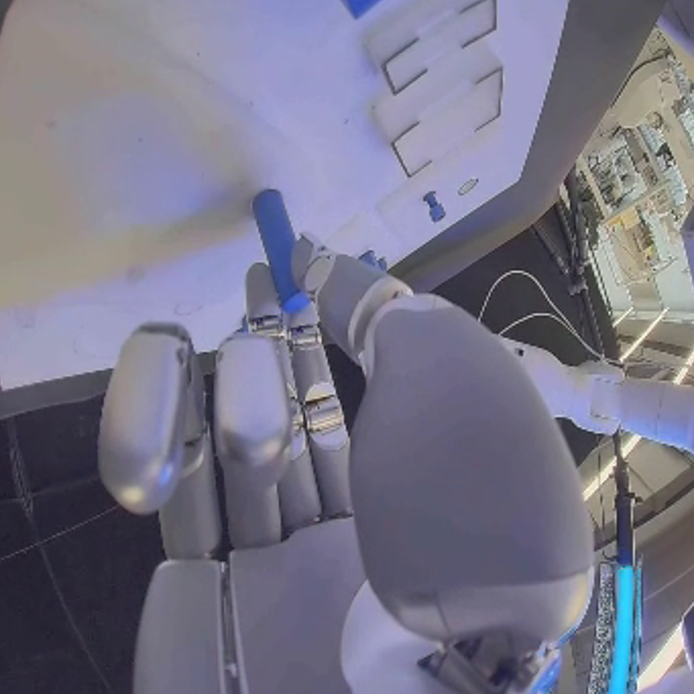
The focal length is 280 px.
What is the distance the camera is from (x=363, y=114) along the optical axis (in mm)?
123

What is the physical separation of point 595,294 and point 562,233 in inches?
26.47

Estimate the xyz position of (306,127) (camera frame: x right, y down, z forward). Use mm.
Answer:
(-21, -84, 116)

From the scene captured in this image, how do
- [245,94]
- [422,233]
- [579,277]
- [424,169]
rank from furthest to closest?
1. [579,277]
2. [422,233]
3. [424,169]
4. [245,94]

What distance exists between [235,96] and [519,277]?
2.510ft

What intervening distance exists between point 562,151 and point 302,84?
365 mm

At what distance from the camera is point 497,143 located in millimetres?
190

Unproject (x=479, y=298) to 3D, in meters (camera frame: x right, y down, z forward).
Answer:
(0.355, -0.107, 0.683)

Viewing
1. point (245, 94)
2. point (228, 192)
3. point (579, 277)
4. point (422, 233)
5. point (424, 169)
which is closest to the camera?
point (245, 94)

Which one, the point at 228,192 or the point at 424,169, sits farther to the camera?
the point at 424,169

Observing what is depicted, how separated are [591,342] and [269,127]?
0.828 m

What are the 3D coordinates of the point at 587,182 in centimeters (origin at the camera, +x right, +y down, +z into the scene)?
(248.2, -142.1, 199.1)

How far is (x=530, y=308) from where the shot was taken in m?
0.640

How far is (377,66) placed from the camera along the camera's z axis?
0.327 ft

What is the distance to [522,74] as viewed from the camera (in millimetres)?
123

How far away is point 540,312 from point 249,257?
74.3 cm

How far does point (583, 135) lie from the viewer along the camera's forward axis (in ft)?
0.771

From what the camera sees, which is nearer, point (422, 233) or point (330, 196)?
point (330, 196)

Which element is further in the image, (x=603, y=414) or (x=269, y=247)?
(x=603, y=414)

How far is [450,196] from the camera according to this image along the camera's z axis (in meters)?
0.245

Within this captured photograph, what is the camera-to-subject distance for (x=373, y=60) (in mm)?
96

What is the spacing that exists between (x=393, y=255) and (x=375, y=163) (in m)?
0.166

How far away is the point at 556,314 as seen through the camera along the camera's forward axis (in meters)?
0.615
